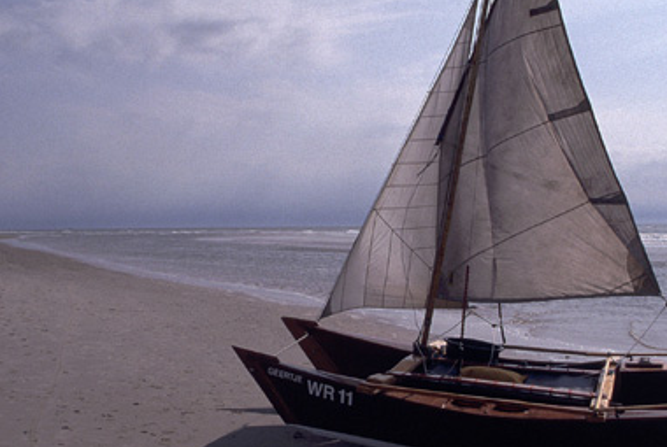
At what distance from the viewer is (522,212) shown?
10.2 meters

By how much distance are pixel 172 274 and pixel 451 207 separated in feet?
83.3

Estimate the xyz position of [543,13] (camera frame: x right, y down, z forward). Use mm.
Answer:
(3002, -3013, 10080)

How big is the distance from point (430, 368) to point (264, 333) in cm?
732

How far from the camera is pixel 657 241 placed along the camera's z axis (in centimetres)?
7105

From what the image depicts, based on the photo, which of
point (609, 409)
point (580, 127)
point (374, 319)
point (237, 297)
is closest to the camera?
point (609, 409)

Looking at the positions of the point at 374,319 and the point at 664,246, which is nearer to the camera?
the point at 374,319

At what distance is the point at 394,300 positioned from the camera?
10.6m

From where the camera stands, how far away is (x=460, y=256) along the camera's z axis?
1046cm

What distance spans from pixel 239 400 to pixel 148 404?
1.29 meters

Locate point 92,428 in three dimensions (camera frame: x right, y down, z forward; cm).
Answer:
(-298, 258, 949)

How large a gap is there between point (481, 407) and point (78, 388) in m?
6.50

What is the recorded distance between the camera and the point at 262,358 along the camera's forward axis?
8745mm

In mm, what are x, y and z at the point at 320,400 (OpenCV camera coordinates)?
(-136, 2082, 8523)

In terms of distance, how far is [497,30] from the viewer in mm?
10309

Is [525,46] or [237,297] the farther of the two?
[237,297]

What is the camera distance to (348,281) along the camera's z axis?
1057 centimetres

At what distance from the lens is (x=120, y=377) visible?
1230 cm

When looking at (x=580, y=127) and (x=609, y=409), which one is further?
(x=580, y=127)

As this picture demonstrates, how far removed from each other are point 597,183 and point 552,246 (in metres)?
1.11

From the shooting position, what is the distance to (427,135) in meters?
10.4

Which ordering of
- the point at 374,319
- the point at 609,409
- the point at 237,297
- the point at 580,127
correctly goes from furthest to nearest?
the point at 237,297, the point at 374,319, the point at 580,127, the point at 609,409

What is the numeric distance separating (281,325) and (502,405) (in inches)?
416
